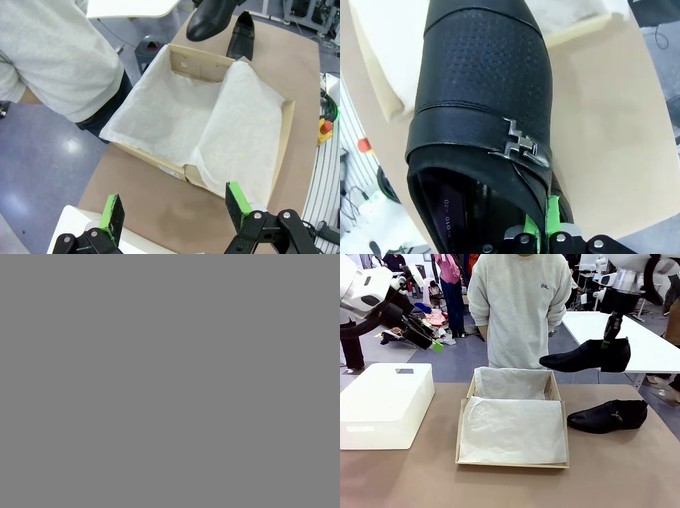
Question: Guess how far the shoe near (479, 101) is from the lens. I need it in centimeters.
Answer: 12.1 centimeters or so.

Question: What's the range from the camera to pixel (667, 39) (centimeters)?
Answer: About 108.0 centimeters from the camera.

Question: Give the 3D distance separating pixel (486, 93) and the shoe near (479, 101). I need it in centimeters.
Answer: Approximately 0.6 centimeters.

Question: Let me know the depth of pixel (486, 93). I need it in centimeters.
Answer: Depth: 12.3 centimeters.

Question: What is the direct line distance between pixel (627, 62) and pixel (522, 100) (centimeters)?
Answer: Estimated: 32.2 centimeters.

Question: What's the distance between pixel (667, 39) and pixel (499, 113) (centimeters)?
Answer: Around 136.2 centimeters, point to point.

